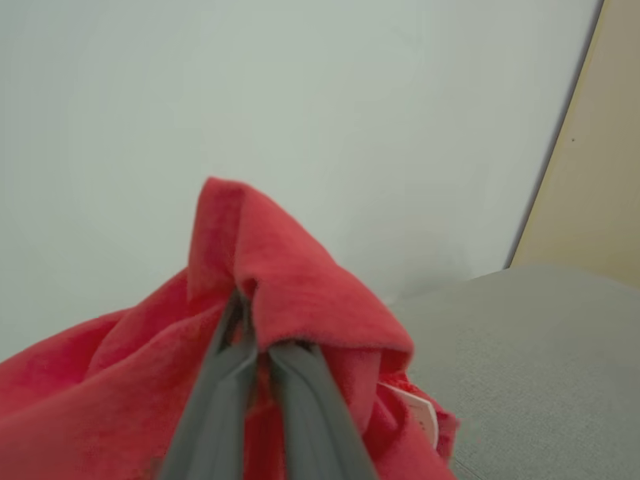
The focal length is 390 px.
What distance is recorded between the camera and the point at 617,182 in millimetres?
1405

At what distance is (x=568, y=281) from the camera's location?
40.20 inches

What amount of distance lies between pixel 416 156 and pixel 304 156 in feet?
1.243

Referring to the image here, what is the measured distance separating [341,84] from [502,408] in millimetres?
621

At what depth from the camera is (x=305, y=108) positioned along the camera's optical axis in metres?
0.753

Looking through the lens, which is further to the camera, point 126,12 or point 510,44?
point 510,44

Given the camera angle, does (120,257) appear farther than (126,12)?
Yes

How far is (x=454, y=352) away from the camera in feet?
2.059

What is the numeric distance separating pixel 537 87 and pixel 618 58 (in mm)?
228

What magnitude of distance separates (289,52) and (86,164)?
0.394 metres

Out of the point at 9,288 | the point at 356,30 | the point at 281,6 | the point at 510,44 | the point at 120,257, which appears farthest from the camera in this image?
the point at 510,44

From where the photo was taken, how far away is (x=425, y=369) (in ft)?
1.867

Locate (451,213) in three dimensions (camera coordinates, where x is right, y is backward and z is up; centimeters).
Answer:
(39.2, -127.0, 7.9)

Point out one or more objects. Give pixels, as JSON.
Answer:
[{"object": "clothing", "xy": [292, 277]}]

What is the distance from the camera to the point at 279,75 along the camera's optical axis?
68.8cm

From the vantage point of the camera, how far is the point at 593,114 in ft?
4.887

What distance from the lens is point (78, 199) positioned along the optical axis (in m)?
0.503

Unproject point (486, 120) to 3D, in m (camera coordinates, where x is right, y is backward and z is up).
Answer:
(0.482, -1.248, 0.349)
